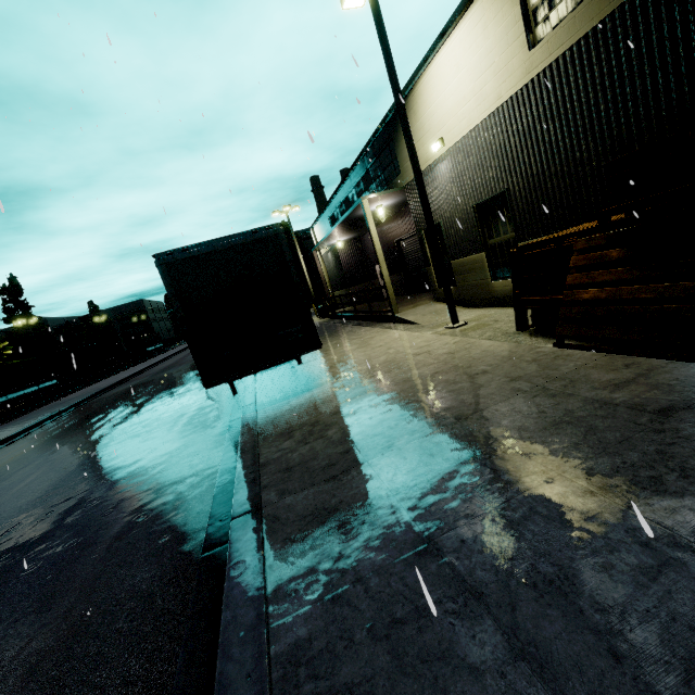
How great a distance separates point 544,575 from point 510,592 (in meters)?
0.24

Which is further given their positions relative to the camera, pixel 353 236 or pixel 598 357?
pixel 353 236

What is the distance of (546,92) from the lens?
7695mm

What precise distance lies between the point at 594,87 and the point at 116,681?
1085 centimetres

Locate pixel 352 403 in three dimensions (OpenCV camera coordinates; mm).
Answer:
(86, 987, 6133)

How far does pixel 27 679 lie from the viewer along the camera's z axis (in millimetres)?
2854

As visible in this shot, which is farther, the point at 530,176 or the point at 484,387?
the point at 530,176

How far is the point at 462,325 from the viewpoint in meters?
10.5

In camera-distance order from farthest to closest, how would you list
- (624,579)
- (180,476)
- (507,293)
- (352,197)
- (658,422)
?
(352,197), (507,293), (180,476), (658,422), (624,579)

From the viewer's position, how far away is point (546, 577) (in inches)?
82.0

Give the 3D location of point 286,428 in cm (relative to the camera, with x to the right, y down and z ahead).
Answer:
(-105, 138, 593)

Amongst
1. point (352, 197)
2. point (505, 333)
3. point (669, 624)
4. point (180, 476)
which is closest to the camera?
point (669, 624)

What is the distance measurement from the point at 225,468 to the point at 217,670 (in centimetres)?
364

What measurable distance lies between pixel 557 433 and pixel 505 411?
783mm

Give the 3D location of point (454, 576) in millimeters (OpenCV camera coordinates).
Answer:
(700, 1497, 2275)

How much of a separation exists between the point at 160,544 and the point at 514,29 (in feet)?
39.2

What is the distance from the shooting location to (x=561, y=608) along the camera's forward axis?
6.20 ft

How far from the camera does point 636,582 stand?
6.24 feet

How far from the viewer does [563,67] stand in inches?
284

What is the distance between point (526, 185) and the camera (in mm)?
8984

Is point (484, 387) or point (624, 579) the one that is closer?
point (624, 579)

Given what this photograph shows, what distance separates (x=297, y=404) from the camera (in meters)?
7.09

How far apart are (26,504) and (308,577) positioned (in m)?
7.75
